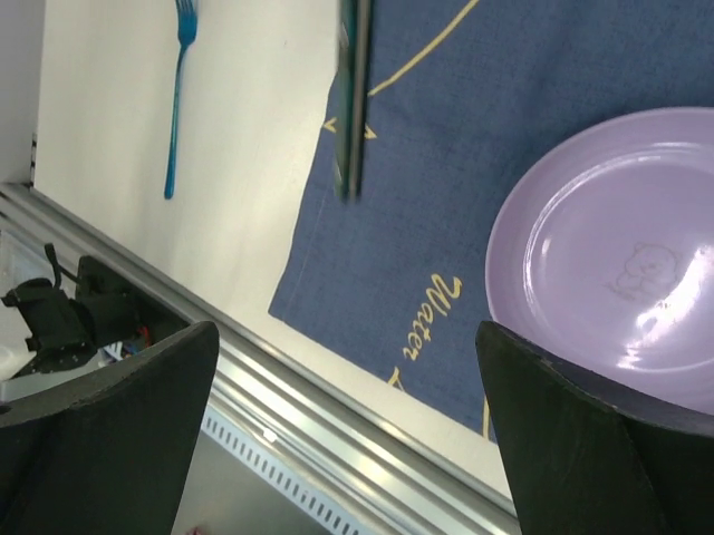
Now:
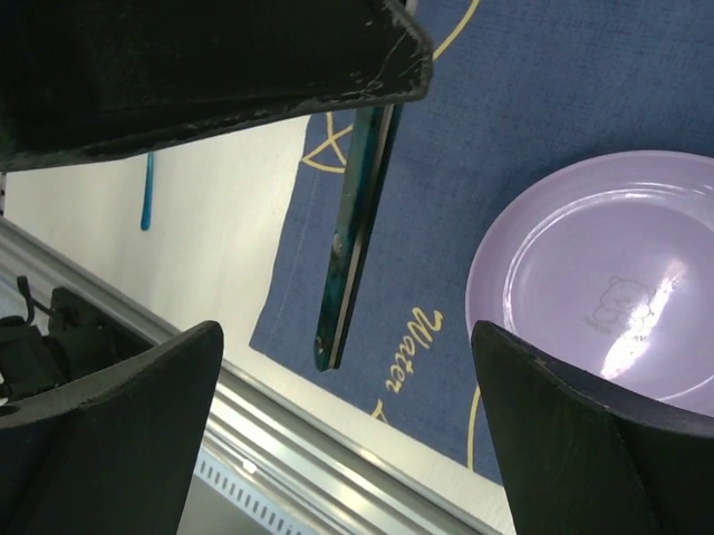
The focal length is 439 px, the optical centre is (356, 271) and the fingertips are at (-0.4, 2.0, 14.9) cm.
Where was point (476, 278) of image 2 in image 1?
[496, 244]
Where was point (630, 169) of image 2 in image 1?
[662, 128]
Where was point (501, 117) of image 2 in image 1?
[527, 78]
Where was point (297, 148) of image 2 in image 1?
[319, 115]
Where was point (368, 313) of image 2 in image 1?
[387, 280]
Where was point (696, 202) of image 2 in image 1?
out of view
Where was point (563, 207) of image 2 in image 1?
[589, 170]
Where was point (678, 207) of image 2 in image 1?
[711, 168]
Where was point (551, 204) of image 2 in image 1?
[576, 166]
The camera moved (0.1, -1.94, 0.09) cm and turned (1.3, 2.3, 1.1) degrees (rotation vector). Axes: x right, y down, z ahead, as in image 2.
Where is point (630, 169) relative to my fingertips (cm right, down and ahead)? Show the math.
In image 1: (662, 128)
Lens distortion: small
Corrected for the turn = (662, 128) rotated by (-1.3, -2.3, -1.1) degrees = (632, 137)
Shift in y = 137 - 169 = -32 px
Pixels from centre = 137 - 271 = -134 px
Depth = (focal length * move down - pixels from centre * move ahead) / shift = (439 * (-1.94) - (-134) * 0.09) / (-32) = (-851.66 - (-12.06)) / (-32) = -839.6 / (-32) = 26.2 cm
Right of the camera ≈ 16.6 cm
Down from the camera ≈ -6.1 cm
From the fingertips = (right, down, depth) - fingertips = (16.6, -6.1, 26.2) - (-0.4, 2.0, 14.9) = (17.0, -8.1, 11.3) cm
Between the fingers? no
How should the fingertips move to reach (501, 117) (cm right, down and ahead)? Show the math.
In image 1: (527, 78)
Lens distortion: small
Corrected for the turn = (527, 78) rotated by (-1.3, -2.3, -1.1) degrees = (502, 89)
Shift in y = 89 - 117 = -28 px
Pixels from centre = 89 - 271 = -182 px
Depth = (focal length * move down - pixels from centre * move ahead) / shift = (439 * (-1.94) - (-182) * 0.09) / (-28) = (-851.66 - (-16.38)) / (-28) = -835.28 / (-28) = 29.8 cm
Right of the camera = (x - centre x) * depth / focal length = (501 - 356) * 29.8 / 439 = 9.8 cm
Down from the camera = (y - centre y) * depth / focal length = (117 - 271) * 29.8 / 439 = -10.5 cm
From the fingertips = (right, down, depth) - fingertips = (9.8, -10.5, 29.8) - (-0.4, 2.0, 14.9) = (10.2, -12.5, 14.9) cm
Between the fingers? no
